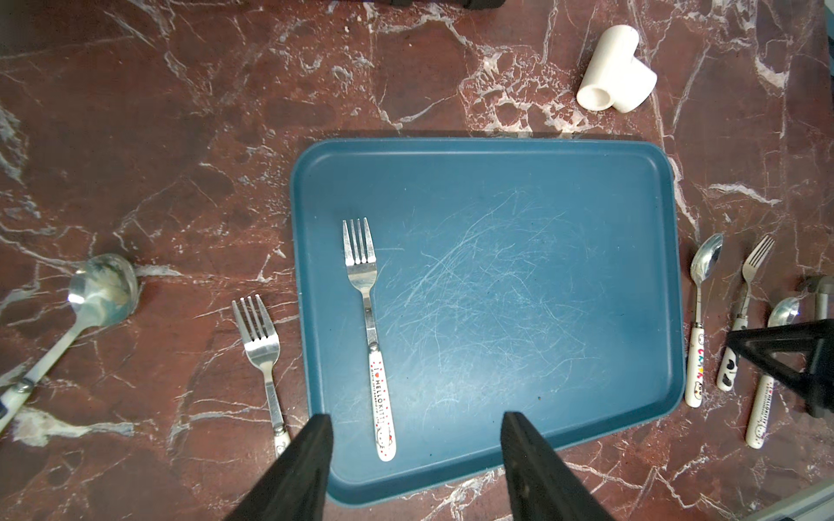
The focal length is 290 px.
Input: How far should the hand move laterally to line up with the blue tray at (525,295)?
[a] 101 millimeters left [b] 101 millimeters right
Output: b
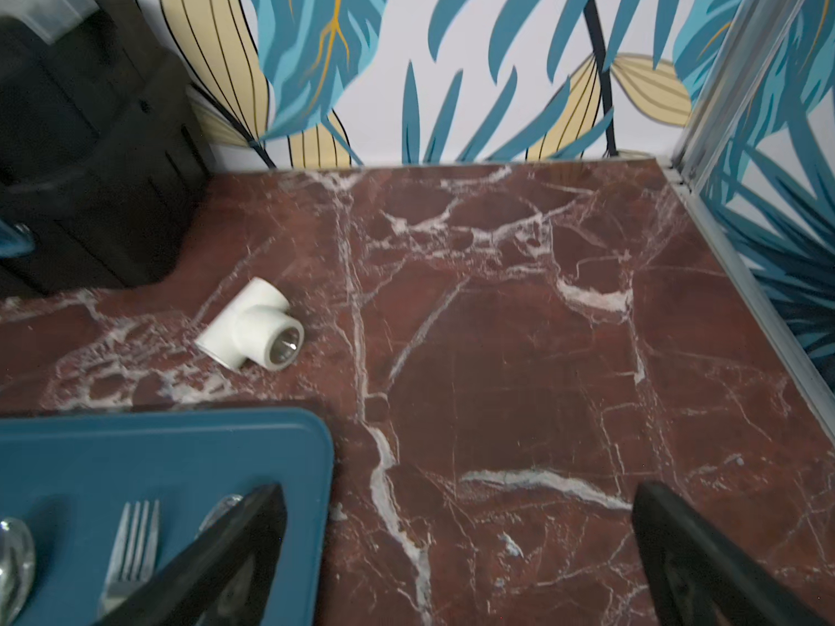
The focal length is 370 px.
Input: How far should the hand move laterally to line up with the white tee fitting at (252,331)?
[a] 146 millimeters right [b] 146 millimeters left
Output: b
